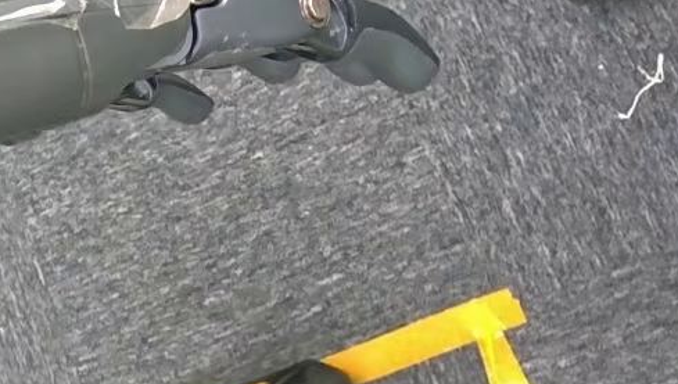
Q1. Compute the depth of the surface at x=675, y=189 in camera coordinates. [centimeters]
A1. 52.5 cm

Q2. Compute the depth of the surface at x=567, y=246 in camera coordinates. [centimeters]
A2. 52.4 cm

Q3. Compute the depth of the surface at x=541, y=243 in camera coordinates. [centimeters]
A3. 52.5 cm

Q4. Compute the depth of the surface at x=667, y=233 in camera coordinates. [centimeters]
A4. 52.4 cm

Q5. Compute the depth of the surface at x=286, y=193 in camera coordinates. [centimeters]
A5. 52.8 cm

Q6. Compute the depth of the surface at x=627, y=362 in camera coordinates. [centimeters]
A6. 52.0 cm

